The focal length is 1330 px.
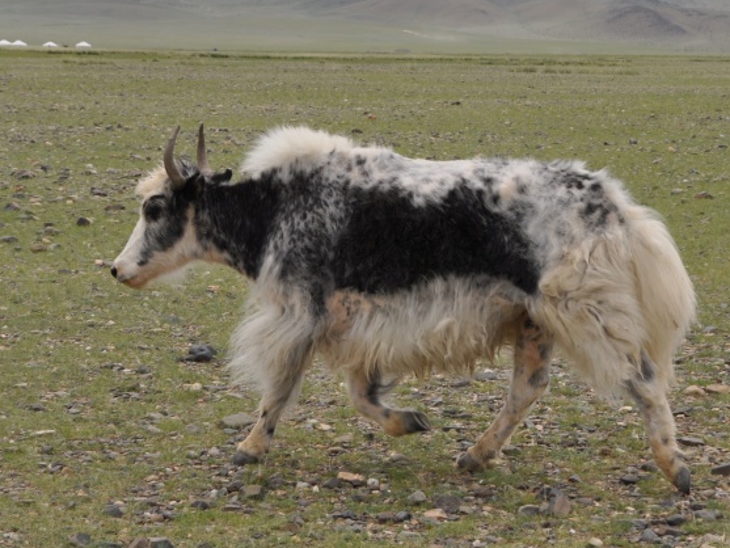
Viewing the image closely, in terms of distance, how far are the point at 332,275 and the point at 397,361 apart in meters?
0.66

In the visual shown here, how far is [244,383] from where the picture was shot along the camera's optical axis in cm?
950

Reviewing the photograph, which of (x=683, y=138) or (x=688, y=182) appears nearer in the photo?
(x=688, y=182)

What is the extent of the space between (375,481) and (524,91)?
2933cm

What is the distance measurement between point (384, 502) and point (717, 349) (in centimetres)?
418

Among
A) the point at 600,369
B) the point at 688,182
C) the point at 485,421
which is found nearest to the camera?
the point at 600,369

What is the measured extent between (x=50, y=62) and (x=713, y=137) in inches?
1288

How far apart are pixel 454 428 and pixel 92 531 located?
281cm

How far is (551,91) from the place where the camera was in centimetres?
3622

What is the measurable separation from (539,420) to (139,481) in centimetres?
274

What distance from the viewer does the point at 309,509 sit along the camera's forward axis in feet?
23.8

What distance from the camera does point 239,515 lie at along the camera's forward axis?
7.17 m

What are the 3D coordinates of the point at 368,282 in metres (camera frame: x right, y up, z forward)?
(0.02, -0.05, 8.03)

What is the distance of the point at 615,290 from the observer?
7484mm

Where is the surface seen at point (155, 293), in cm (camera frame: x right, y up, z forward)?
(-197, -18, 1270)

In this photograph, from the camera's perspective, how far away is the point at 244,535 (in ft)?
22.5

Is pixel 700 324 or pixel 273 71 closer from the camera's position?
pixel 700 324

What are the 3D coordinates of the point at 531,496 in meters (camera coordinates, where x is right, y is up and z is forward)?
(0.92, -1.23, 7.43)

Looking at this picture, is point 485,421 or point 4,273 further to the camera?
point 4,273

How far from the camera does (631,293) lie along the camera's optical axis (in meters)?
7.57

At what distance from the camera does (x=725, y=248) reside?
15.0m

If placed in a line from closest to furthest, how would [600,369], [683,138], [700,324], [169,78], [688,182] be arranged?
[600,369]
[700,324]
[688,182]
[683,138]
[169,78]

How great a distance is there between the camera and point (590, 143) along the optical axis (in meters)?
23.1
